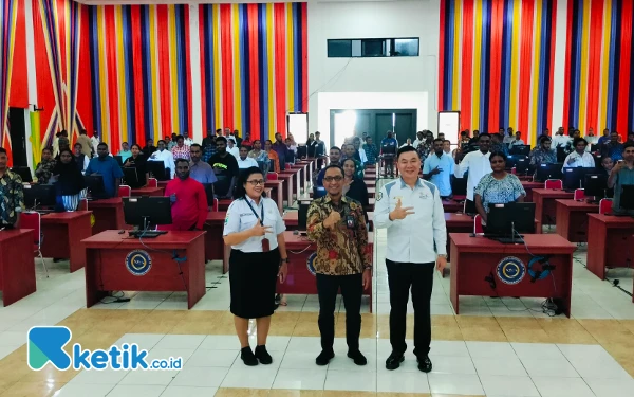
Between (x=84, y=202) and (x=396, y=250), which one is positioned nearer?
(x=396, y=250)

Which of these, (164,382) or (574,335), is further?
(574,335)

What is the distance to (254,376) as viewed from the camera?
4.15 m

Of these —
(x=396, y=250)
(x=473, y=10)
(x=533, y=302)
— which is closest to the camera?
(x=396, y=250)

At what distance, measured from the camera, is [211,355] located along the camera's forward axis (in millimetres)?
4547

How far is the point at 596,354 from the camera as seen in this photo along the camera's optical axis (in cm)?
454

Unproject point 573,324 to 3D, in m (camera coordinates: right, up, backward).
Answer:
(2.28, -1.12, -5.22)

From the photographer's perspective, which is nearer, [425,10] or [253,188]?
[253,188]

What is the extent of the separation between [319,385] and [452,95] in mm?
16601

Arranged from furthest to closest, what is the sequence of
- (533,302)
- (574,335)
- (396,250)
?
(533,302)
(574,335)
(396,250)

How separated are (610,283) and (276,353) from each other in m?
4.14

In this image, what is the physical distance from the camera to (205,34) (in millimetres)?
19719

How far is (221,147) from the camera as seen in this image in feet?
29.0

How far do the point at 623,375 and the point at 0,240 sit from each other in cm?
553

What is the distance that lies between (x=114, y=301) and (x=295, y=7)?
1541 cm

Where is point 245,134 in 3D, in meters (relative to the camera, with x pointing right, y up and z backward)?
(-2.44, 2.17, -20.16)

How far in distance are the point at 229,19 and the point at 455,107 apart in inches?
317

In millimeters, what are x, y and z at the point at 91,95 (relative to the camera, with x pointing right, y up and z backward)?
(-7714, 3504, -20109)

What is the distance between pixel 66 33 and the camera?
18.5 metres

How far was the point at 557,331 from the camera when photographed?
504cm

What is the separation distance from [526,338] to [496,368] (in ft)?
2.52

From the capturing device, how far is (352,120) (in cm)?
2044

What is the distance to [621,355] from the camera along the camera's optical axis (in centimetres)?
451
